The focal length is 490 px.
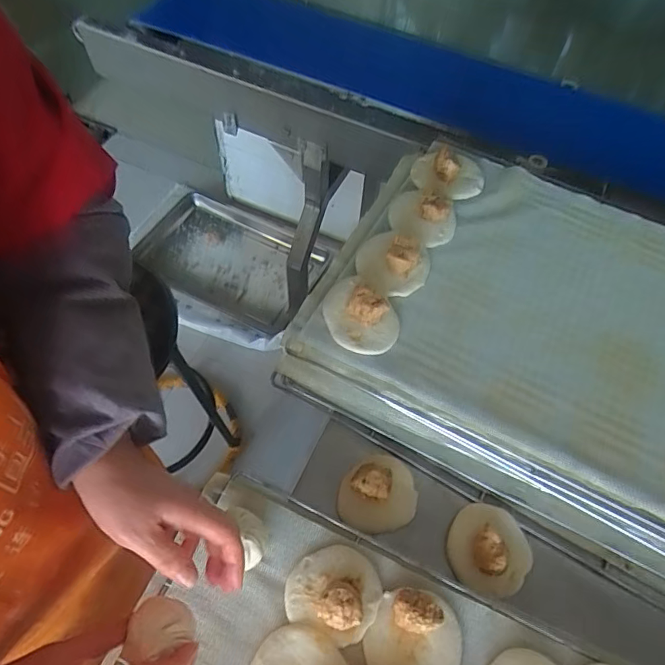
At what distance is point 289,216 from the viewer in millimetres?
1826

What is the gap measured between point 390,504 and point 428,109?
32.01 inches

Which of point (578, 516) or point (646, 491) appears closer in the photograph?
point (646, 491)

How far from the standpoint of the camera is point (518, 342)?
0.556m

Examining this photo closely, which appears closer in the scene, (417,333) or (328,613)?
(328,613)

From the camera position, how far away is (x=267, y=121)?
37.75 inches

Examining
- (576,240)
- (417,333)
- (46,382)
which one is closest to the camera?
(46,382)

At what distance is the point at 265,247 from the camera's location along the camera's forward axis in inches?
69.52

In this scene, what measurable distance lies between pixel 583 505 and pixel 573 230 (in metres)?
0.351

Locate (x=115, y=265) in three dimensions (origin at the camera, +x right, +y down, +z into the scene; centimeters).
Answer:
(-17.0, -5.2, 39.1)

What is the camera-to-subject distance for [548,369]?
53.8 cm

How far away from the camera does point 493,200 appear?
66.1cm

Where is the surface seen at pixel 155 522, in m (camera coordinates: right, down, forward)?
(-0.129, 0.138, 0.349)

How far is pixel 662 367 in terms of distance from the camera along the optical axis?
541mm

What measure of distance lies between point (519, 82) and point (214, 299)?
110.4 centimetres

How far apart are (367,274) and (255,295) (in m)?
1.107

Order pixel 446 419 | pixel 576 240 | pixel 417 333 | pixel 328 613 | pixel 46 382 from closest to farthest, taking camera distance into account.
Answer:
pixel 46 382 → pixel 328 613 → pixel 446 419 → pixel 417 333 → pixel 576 240

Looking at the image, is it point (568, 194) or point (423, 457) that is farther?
point (568, 194)

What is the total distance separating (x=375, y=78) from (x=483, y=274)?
65.5 centimetres

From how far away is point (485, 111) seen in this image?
98.0 cm

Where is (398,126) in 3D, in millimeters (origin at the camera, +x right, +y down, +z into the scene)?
(120, -367, 898)

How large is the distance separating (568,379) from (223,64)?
0.828m

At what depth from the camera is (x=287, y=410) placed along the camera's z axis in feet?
5.038
